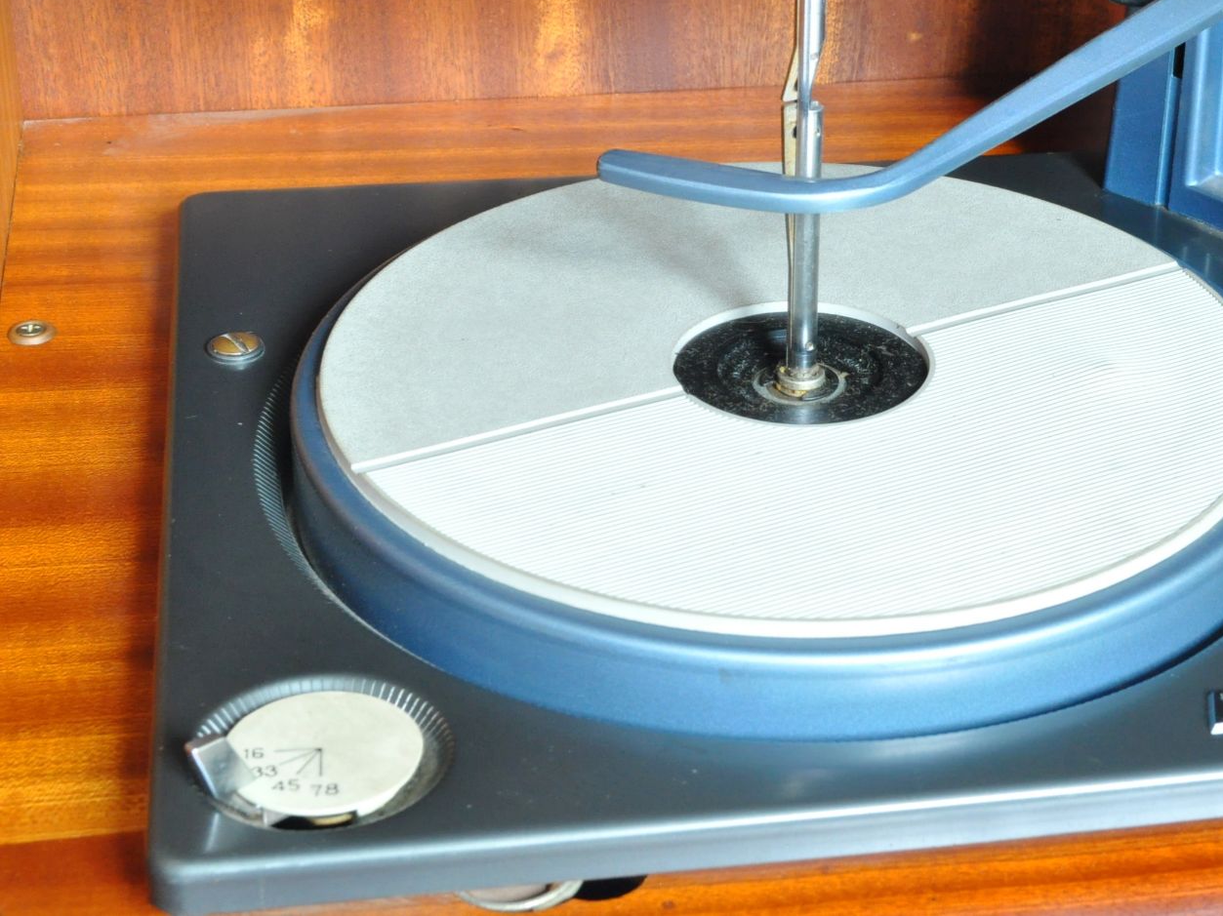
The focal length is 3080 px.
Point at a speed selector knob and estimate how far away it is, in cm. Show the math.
Pixel: (313, 759)
Endpoints: (195, 771), (433, 748)
Size in the image = √((433 - 195)² + (771 - 748)²) = 239 px
Physical size ≈ 4.9 cm
Distance from the camera = focal length · physical size / size in the image = 3080 · 4.9 / 239 = 63.1 cm
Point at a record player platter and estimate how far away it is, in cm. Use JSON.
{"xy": [790, 523], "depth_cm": 67.3}
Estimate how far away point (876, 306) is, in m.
0.768
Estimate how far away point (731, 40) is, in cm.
97.8
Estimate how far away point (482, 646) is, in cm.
65.6
